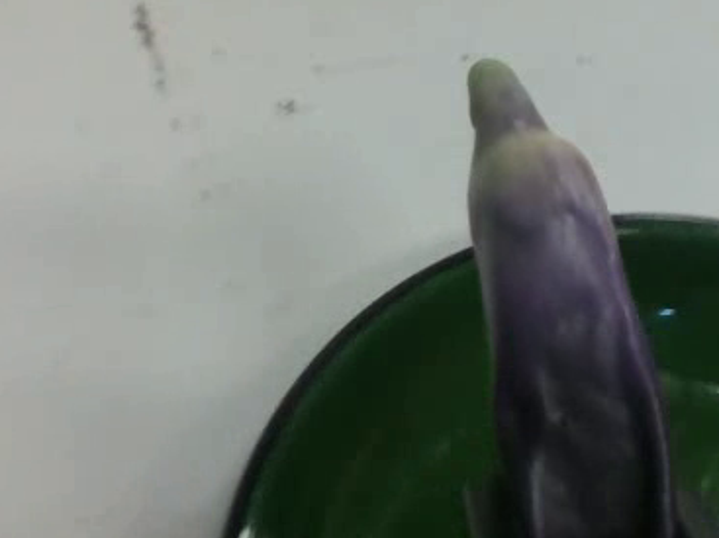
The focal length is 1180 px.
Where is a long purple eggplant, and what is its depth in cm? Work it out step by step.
Pixel: (580, 423)
Endpoints: (495, 399), (657, 383)
Size in the image = √((657 - 495)² + (399 - 383)²) = 163 px
Real size ≈ 2.1 cm
Depth = focal length · real size / size in the image = 1180 · 2.1 / 163 = 15.2 cm
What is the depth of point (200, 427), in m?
0.34
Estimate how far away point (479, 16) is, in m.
0.40
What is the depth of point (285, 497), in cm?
29.4
